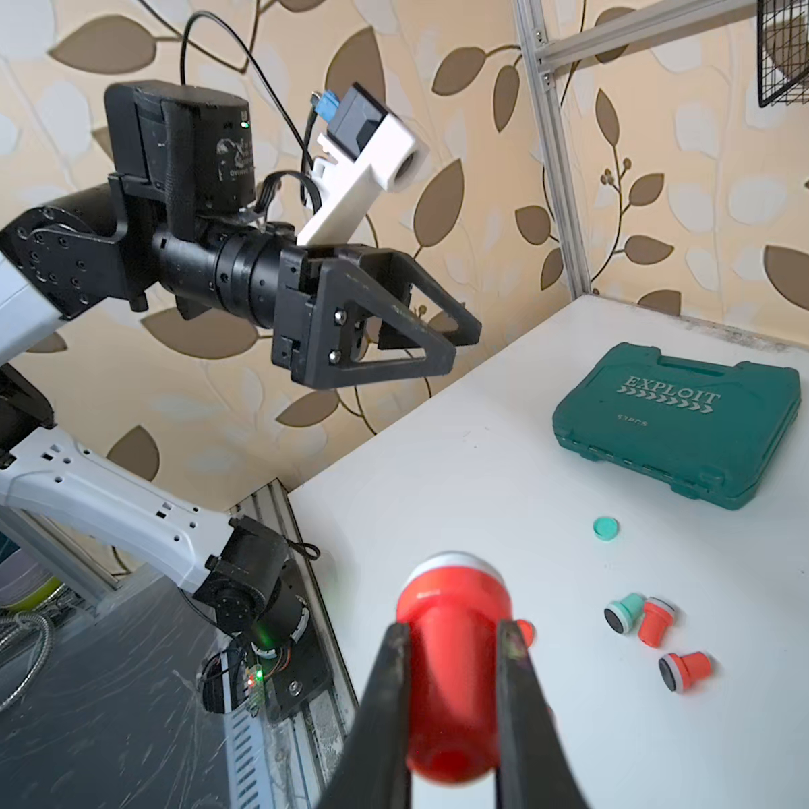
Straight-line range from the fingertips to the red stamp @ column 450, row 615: 8 mm.
